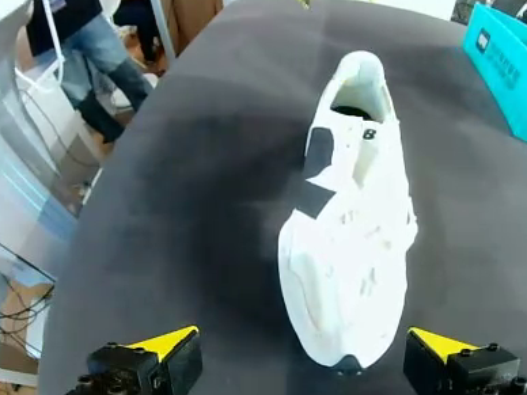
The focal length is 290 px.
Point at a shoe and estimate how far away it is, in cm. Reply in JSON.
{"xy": [348, 234], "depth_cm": 20.2}
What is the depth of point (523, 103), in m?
0.348
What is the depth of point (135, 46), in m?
1.891
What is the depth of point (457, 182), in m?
0.328
